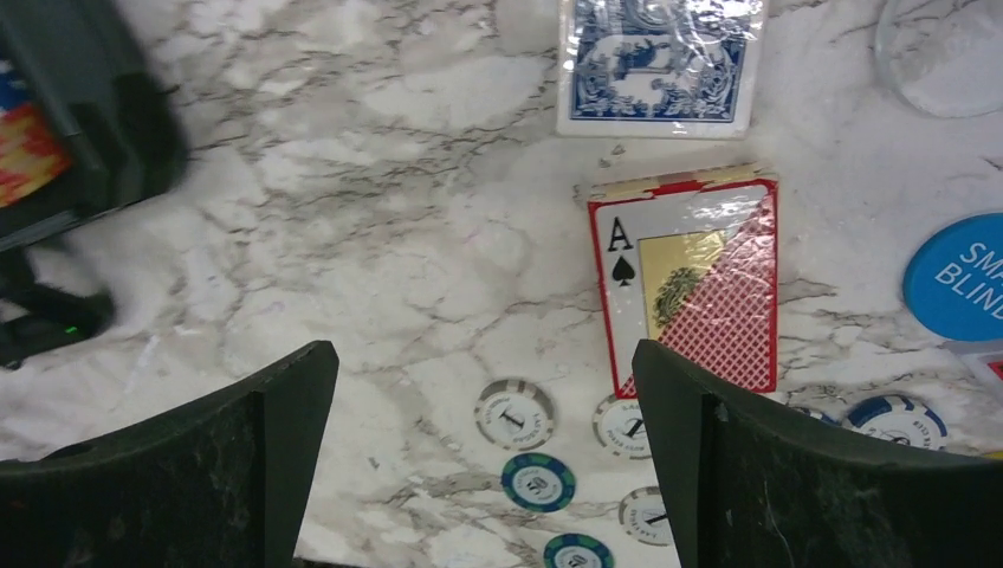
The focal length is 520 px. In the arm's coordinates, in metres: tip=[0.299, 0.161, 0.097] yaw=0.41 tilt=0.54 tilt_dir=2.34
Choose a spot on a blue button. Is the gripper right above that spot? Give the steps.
Blue button: pixel (952, 286)
Spot straight below the gripper: (533, 260)
Offset right in the image ~ 0.161 m
Offset up in the image ~ -0.001 m
Image right, in the arm's axes = (cos(yaw), sin(yaw)) = (cos(0.41), sin(0.41)) = (0.917, 0.399)
Image up, in the arm's axes = (-sin(yaw), cos(yaw)) = (-0.399, 0.917)
Move = offset right * image right + offset up * image up = 0.161 * (0.917, 0.399) + (-0.001) * (-0.399, 0.917) = (0.148, 0.063) m
Goal = tip + move = (0.299, 0.161) + (0.148, 0.063) = (0.447, 0.224) m
Length of the move = sqrt(0.148**2 + 0.063**2) = 0.161 m
Lined up (within 0.02 m)? 0.161 >= 0.02, so no
